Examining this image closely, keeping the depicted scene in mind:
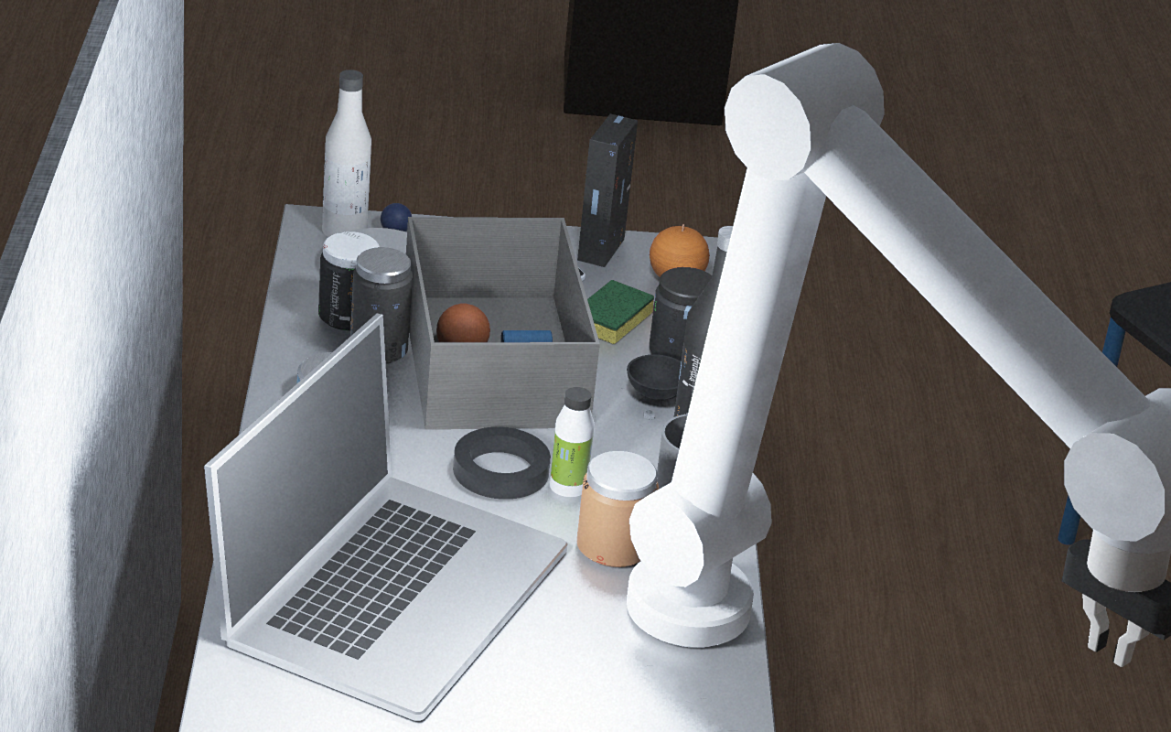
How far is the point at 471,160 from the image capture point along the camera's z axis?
16.609 ft

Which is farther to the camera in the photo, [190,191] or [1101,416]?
[190,191]

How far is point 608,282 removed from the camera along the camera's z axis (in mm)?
3260

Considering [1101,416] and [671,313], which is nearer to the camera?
[1101,416]

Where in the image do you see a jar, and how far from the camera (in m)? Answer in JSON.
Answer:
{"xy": [383, 296], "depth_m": 3.035}

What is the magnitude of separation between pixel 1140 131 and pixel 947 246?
130.88 inches

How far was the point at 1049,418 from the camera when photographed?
7.368 ft

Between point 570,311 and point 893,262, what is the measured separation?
87.0 centimetres

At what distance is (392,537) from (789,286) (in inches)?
23.27

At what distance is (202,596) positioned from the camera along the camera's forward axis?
3810 millimetres

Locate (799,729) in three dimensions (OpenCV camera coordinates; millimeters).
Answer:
(313, 534, 3674)

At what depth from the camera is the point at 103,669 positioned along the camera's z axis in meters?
2.960

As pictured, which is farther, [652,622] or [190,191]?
[190,191]

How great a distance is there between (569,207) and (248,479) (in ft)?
7.945

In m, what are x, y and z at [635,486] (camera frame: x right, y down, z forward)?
(0.055, 0.132, 2.739)

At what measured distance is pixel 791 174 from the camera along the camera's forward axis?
91.80 inches

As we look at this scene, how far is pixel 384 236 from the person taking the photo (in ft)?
10.928

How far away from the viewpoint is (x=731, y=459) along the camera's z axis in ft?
8.441
